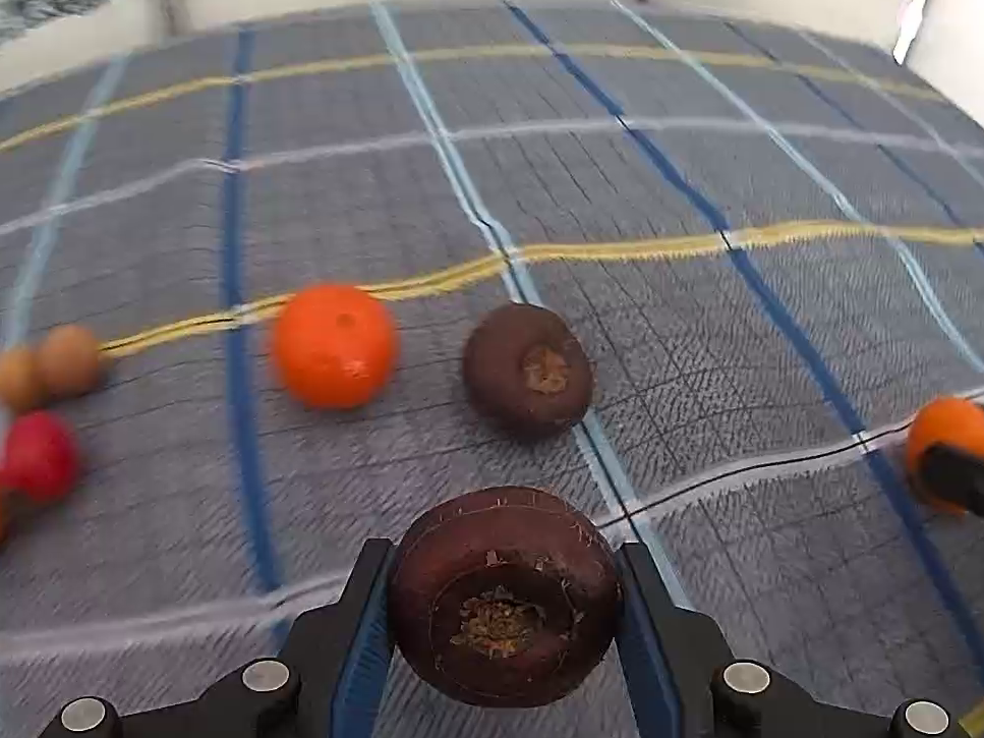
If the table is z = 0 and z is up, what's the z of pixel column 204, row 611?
0.0 cm

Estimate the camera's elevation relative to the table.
16.0 cm

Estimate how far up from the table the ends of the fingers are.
3.5 cm

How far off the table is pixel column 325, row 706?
7.8 cm

